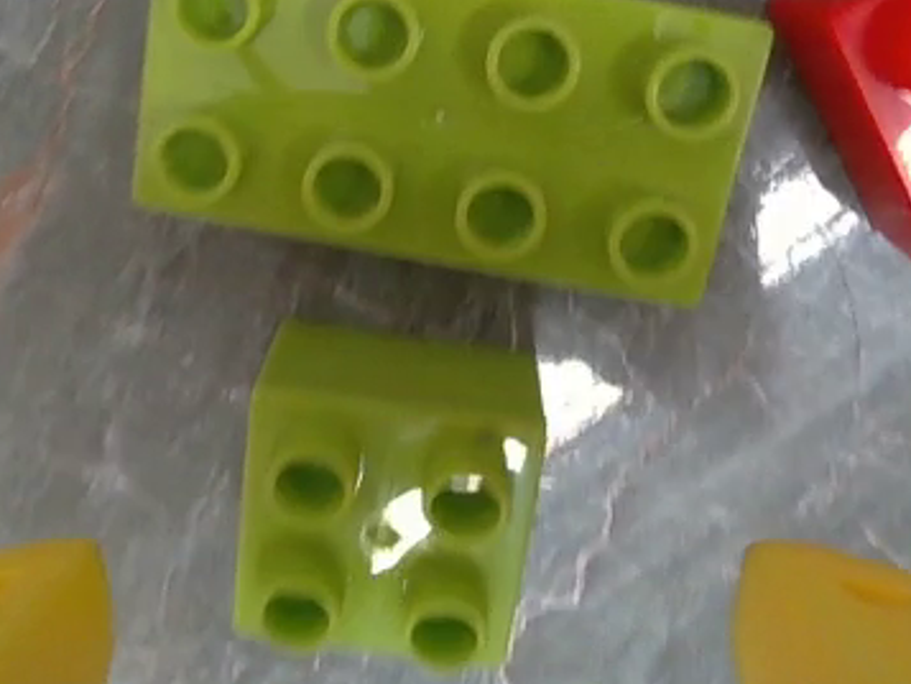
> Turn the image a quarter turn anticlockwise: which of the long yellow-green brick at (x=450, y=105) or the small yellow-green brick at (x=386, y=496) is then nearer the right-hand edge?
The small yellow-green brick.
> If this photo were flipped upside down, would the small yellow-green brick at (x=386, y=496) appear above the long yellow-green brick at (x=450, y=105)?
Yes.
